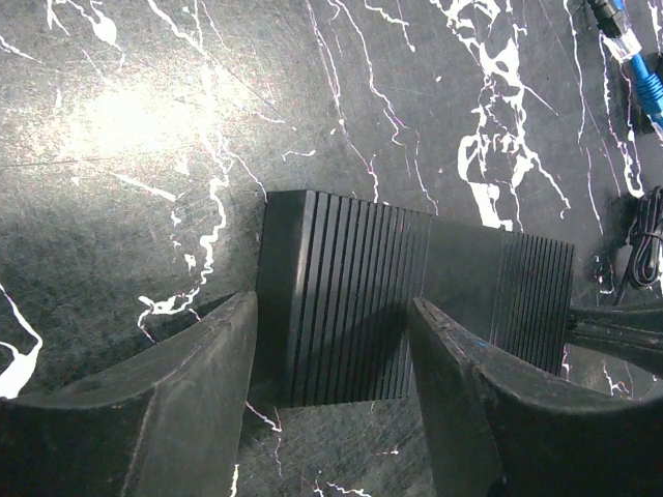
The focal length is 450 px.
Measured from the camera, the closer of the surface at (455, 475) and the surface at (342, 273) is the surface at (455, 475).
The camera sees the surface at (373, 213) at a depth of 14 cm.
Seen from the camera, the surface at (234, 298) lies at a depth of 14 cm.
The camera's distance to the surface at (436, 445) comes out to 11 cm.
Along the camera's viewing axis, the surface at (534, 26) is 22 cm out.
